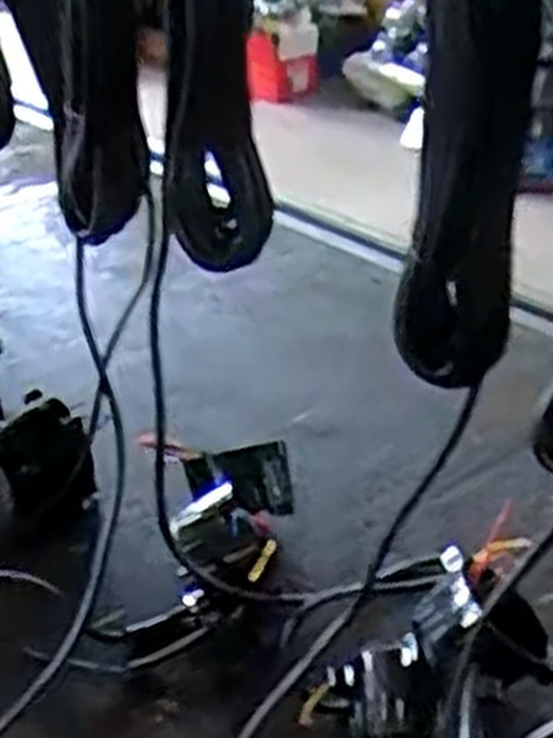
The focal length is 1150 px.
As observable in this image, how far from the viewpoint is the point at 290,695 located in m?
0.813

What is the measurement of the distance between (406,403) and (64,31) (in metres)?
0.615

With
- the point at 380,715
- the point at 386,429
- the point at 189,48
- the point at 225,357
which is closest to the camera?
the point at 189,48

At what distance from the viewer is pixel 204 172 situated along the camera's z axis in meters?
0.762

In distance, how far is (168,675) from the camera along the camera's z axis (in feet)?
2.946

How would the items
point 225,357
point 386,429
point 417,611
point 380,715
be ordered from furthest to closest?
point 225,357 → point 386,429 → point 417,611 → point 380,715

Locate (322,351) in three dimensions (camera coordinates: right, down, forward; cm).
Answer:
(5.2, -1.9, 130.5)

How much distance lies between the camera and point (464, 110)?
53.7 cm

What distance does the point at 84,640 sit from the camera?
0.895m

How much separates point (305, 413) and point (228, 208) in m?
0.507

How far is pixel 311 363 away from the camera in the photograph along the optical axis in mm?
1309

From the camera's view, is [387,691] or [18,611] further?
[18,611]

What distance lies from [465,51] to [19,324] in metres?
0.997

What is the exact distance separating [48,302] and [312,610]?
676mm

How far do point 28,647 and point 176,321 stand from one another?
2.246 ft

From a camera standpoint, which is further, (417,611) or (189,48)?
(417,611)

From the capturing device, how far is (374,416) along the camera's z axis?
124.4 cm

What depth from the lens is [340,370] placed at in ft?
4.153

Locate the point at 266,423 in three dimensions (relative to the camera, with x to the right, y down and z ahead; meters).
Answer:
(-0.011, 0.060, 1.261)

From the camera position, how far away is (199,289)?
4.862 feet

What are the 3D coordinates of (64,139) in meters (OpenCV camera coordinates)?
(-0.152, -0.164, 0.818)

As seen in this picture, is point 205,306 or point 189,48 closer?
point 189,48

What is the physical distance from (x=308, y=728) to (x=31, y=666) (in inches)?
8.12
